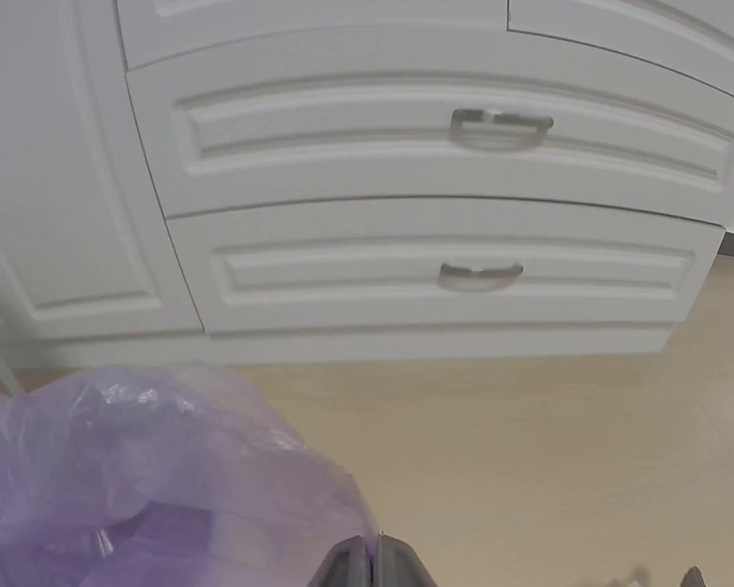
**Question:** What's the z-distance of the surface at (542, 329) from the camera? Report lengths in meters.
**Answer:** 0.507 m, roughly.

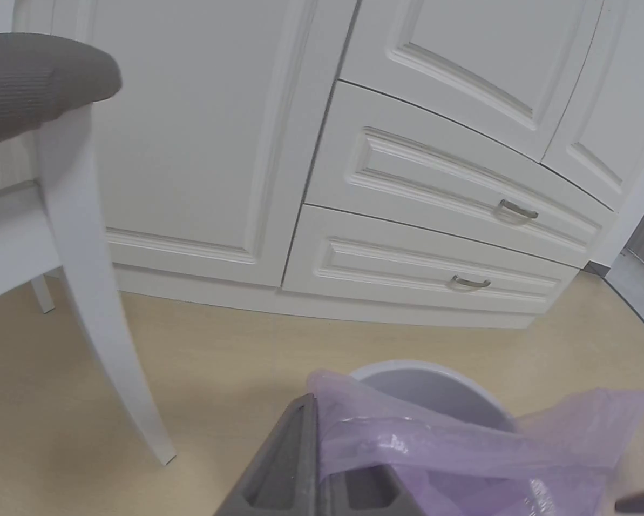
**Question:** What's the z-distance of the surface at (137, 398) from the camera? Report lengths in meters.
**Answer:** 0.193 m, roughly.

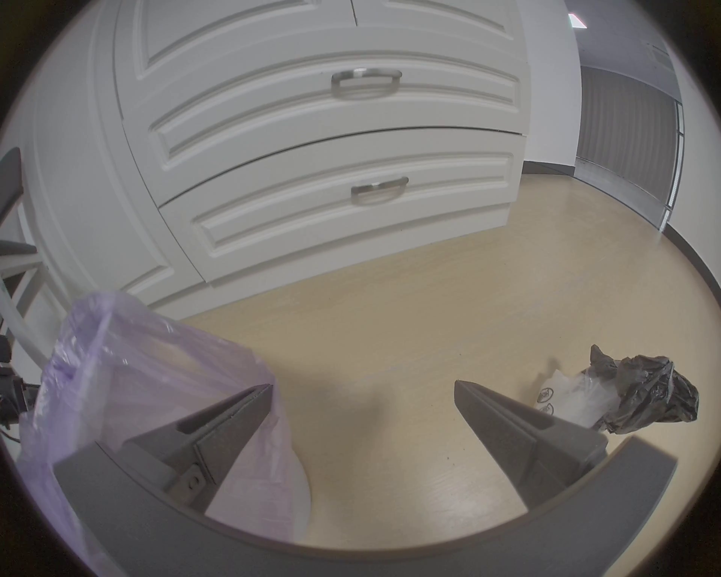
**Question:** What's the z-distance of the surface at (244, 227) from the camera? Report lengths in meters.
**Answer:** 0.310 m, roughly.

